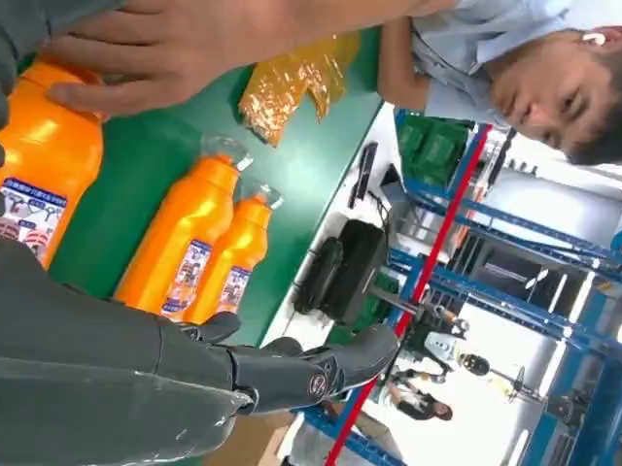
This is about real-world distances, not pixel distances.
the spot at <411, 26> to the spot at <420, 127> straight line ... 1900 millimeters
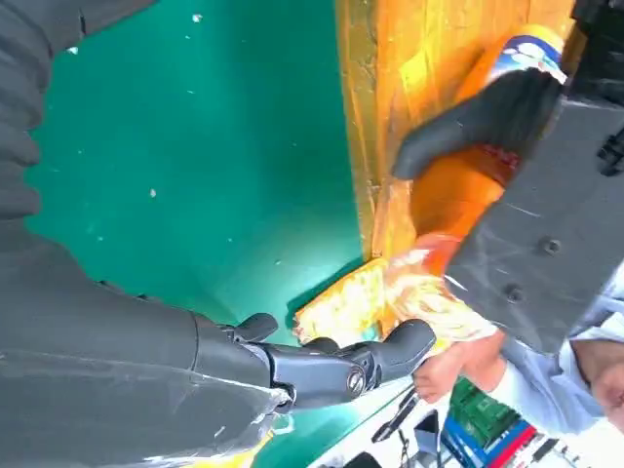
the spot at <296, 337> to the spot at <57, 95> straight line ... 341 millimeters
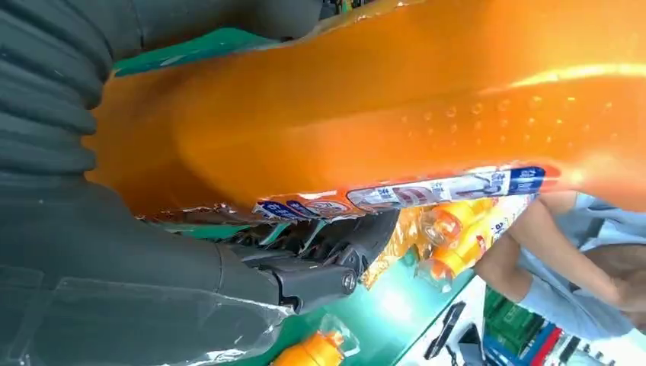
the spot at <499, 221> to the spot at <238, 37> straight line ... 451 millimeters
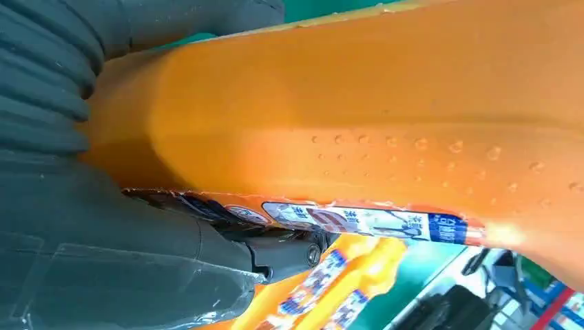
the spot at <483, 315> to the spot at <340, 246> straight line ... 656 millimeters
